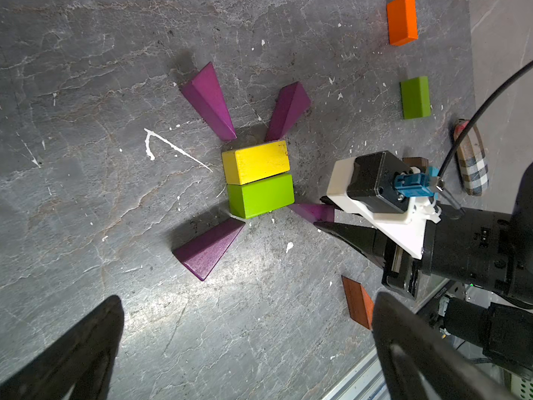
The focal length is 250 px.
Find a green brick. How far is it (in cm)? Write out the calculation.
Pixel: (260, 195)
Opposite edges: (258, 180), (265, 213)
Apparent span = √((265 - 258)² + (213 - 180)²) = 34 px
Physical span ≈ 3.0 cm
Distance from the camera = focal length · physical span / apparent span = 250 · 3.0 / 34 = 22.1 cm
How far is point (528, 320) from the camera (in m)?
0.378
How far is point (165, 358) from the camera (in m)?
0.216
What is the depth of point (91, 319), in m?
0.078
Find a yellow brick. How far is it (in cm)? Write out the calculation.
Pixel: (256, 162)
Opposite edges: (224, 170), (288, 156)
Apparent span = √((288 - 224)² + (170 - 156)²) = 66 px
Physical span ≈ 6.4 cm
Distance from the camera = focal length · physical span / apparent span = 250 · 6.4 / 66 = 24.2 cm
